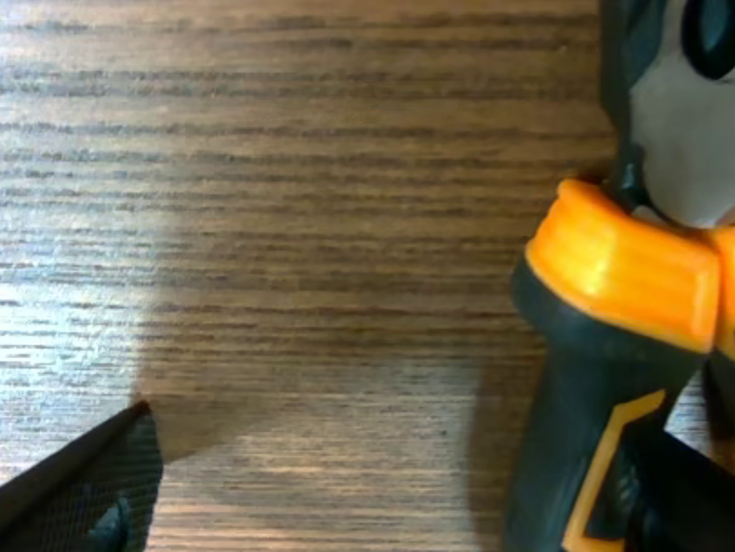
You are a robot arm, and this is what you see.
* **horizontal and vertical end effector correction for the pliers at (712, 262) (centimetres):** right by 3.6, then up by 4.1
